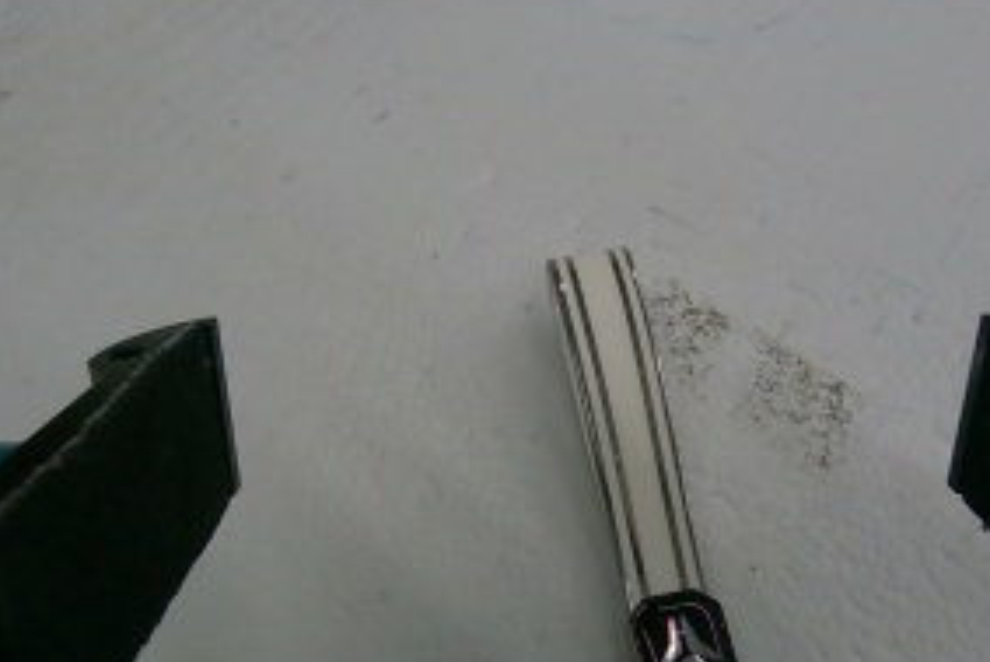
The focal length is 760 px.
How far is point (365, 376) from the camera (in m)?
0.168
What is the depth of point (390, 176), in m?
0.203
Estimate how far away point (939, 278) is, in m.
0.173
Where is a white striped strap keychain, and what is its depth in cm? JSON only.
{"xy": [676, 625], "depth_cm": 12.6}
